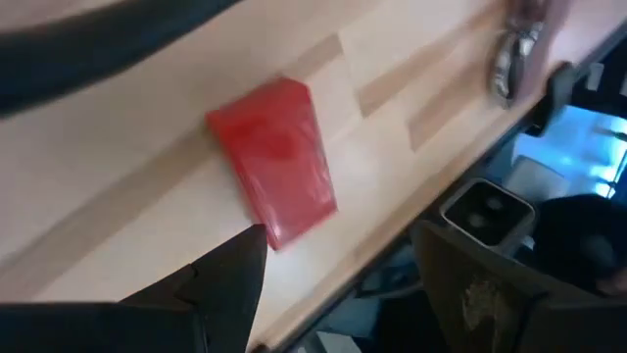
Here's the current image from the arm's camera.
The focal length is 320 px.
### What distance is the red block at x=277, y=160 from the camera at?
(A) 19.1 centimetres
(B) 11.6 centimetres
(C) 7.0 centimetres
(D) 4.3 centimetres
B

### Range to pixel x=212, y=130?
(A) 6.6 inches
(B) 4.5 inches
B

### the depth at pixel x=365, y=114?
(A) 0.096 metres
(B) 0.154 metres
B

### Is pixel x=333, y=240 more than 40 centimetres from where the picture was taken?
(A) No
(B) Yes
A

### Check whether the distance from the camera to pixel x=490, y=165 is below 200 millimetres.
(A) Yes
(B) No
B

